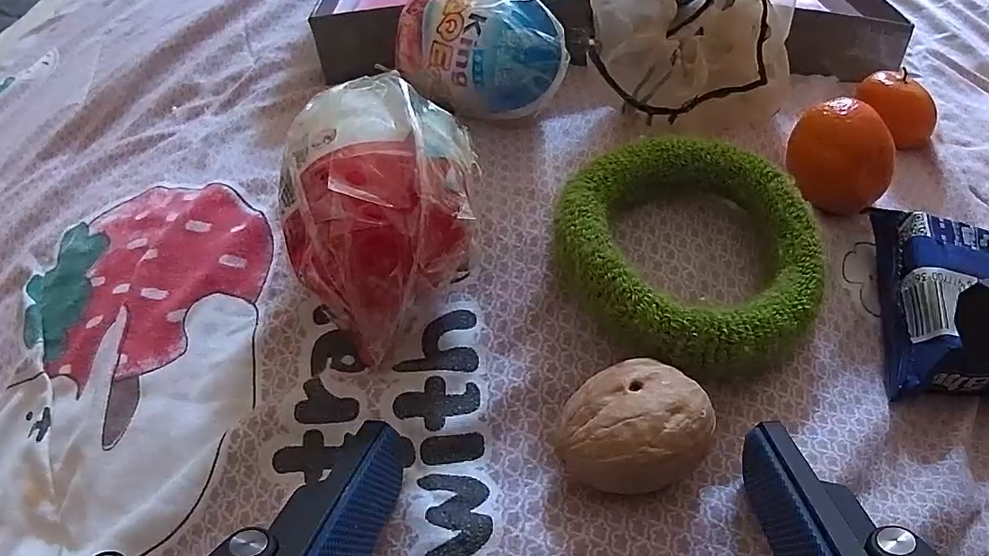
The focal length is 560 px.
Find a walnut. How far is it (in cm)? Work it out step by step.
Position in the image: (638, 425)
Edges: (562, 463), (707, 394)
Apparent span = √((707 - 562)² + (463 - 394)²) = 161 px
True span ≈ 3.4 cm
Distance from the camera = focal length · true span / apparent span = 560 · 3.4 / 161 = 11.8 cm
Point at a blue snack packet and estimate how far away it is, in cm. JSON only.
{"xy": [938, 314], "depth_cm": 13.2}
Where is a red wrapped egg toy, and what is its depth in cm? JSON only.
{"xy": [375, 216], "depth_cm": 11.2}
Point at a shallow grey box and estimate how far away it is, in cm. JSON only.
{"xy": [847, 35], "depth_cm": 23.8}
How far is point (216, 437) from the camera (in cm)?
11.7
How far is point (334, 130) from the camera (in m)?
0.117
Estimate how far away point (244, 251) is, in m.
0.153
